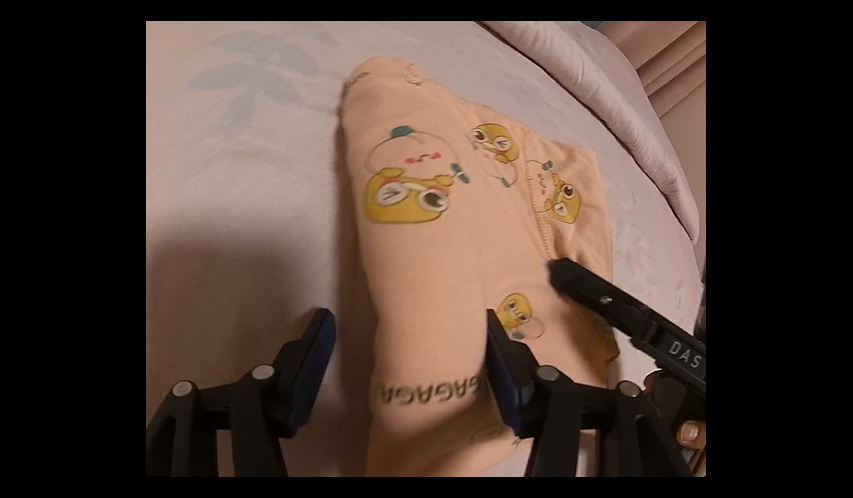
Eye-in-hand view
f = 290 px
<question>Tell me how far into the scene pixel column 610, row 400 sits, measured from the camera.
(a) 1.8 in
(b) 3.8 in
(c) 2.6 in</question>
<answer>(c) 2.6 in</answer>
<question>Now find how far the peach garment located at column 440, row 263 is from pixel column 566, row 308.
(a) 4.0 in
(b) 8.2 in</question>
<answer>(a) 4.0 in</answer>
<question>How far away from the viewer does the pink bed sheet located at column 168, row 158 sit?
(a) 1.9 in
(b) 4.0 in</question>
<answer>(b) 4.0 in</answer>
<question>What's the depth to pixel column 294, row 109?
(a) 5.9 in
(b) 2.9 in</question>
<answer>(a) 5.9 in</answer>
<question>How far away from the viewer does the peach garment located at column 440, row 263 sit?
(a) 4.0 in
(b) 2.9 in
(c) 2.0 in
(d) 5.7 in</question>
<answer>(a) 4.0 in</answer>
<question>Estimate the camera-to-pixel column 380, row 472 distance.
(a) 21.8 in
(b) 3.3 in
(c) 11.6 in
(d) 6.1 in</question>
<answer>(b) 3.3 in</answer>
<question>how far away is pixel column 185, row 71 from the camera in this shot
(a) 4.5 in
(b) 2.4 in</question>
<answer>(a) 4.5 in</answer>
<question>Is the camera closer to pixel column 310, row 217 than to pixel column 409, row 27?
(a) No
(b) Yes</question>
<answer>(b) Yes</answer>
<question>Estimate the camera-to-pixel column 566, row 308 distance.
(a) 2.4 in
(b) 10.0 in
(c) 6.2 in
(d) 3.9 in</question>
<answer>(c) 6.2 in</answer>
